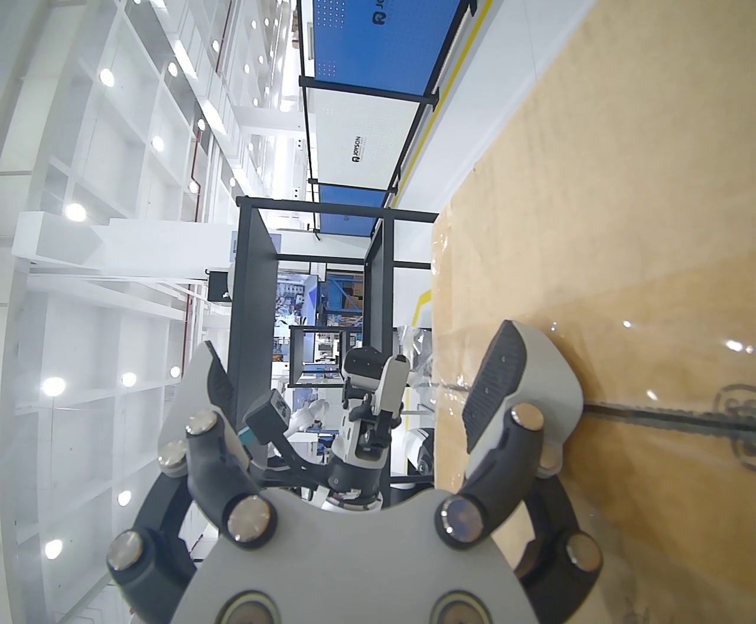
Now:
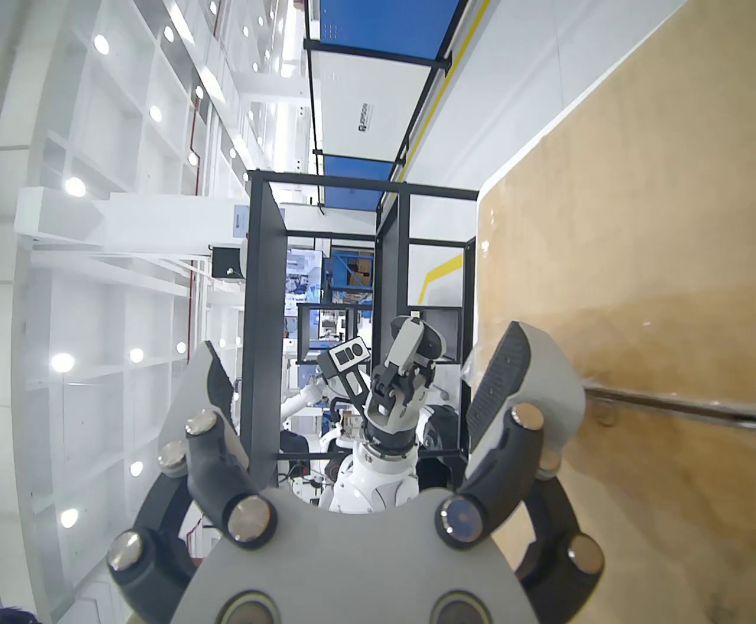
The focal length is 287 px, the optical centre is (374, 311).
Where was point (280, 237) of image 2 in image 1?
[270, 261]
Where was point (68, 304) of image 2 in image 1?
[62, 328]
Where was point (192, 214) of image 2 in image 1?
[190, 240]
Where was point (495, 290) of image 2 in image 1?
[444, 305]
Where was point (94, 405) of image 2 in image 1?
[83, 432]
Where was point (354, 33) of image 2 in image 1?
[347, 71]
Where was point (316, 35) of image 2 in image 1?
[311, 73]
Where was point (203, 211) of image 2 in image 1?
[201, 237]
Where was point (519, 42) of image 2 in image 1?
[501, 78]
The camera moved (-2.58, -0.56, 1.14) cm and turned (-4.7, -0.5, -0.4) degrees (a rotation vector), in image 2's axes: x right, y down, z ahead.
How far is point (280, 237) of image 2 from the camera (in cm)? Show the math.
In image 1: (270, 261)
Lens distortion: small
Without the rotation = (270, 261) rotated by (4.7, 0.5, 0.4) degrees = (271, 236)
Shift in x = 271 - 280 = -9 px, too small to triangulate
Depth ≈ 83.2 cm
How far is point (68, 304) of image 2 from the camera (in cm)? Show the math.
In image 1: (62, 328)
Lens distortion: too large to triangulate
Depth ≈ 316.9 cm
